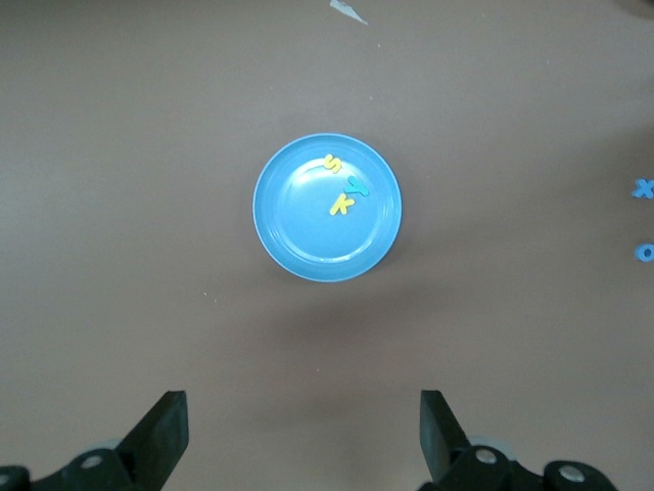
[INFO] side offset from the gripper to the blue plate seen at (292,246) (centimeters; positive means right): -4
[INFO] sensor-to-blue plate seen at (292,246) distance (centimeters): 55
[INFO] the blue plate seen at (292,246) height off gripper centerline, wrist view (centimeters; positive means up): +3
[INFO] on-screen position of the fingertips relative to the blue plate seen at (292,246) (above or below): below
